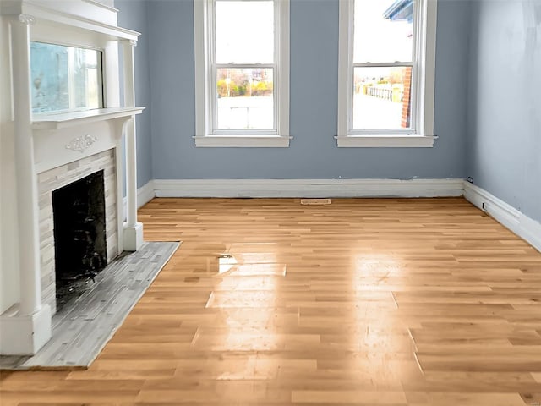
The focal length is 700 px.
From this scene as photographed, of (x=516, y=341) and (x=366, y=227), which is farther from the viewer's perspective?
(x=366, y=227)

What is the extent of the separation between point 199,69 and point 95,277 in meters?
3.34

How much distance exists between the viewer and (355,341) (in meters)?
3.31

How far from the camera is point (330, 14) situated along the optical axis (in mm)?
6980

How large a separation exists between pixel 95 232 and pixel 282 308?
58.0 inches

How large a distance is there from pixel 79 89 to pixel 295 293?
1.80 metres

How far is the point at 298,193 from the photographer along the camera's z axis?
7254 mm

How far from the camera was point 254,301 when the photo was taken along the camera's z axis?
3.91 m

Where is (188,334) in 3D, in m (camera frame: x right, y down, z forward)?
(-0.40, 0.64, 3.40)

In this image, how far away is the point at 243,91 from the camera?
7273 mm

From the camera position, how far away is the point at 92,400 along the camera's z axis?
2.71 meters

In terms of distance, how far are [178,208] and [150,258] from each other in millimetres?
1928

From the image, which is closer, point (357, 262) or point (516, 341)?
point (516, 341)

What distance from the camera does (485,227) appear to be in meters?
5.78

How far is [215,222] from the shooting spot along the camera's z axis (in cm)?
604

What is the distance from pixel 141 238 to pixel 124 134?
0.97 metres

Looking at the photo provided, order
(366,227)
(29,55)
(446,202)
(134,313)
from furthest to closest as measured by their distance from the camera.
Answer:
(446,202), (366,227), (134,313), (29,55)

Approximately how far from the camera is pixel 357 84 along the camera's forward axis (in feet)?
23.6

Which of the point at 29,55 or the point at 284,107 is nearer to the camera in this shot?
the point at 29,55

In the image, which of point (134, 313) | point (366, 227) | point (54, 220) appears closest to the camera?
point (134, 313)

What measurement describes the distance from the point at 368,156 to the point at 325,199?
2.08ft

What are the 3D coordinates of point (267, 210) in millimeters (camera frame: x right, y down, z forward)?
(-28, 68, 6598)

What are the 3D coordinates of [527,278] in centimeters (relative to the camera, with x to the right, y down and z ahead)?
(161, 47, 435)
